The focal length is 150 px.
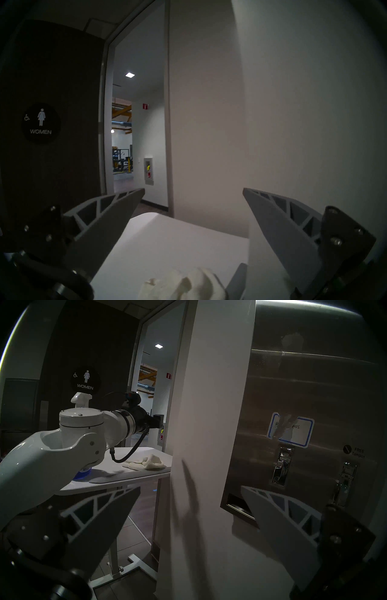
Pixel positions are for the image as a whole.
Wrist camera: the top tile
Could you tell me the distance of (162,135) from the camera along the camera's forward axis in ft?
9.872

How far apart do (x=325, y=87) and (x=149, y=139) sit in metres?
3.363

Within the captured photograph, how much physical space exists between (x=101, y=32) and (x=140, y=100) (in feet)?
7.721

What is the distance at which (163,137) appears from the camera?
297.7cm

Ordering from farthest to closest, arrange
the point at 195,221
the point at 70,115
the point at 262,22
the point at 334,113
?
the point at 70,115
the point at 195,221
the point at 262,22
the point at 334,113

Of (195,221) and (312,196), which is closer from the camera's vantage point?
(312,196)

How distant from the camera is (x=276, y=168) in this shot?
0.582 ft

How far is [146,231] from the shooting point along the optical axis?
463mm

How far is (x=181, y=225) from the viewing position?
0.509 m

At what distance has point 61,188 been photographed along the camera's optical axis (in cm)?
94.6

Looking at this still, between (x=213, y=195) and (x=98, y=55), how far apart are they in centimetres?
158.9

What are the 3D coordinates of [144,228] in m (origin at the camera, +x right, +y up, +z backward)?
(-0.167, -0.269, -0.486)

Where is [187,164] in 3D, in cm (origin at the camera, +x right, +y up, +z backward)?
(-2.3, -6.1, -62.7)

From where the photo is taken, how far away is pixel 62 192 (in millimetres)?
950

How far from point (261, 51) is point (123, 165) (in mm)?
4824

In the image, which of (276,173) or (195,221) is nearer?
(276,173)

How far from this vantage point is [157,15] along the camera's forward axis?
1.212 meters
